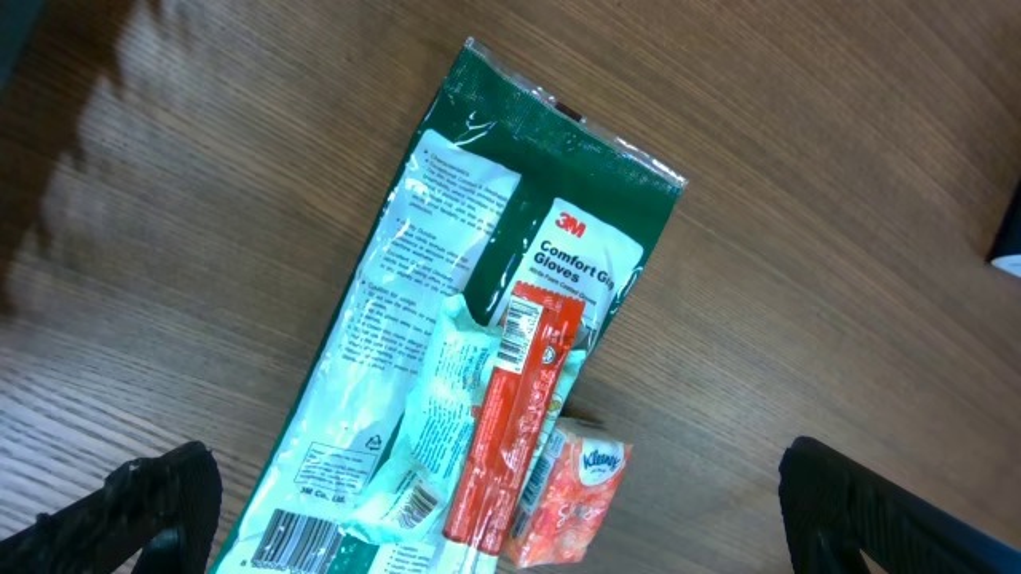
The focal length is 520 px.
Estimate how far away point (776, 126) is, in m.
0.31
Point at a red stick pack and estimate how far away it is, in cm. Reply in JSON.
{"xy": [544, 313], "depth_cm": 23.0}
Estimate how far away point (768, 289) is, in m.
0.32
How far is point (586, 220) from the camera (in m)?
0.26
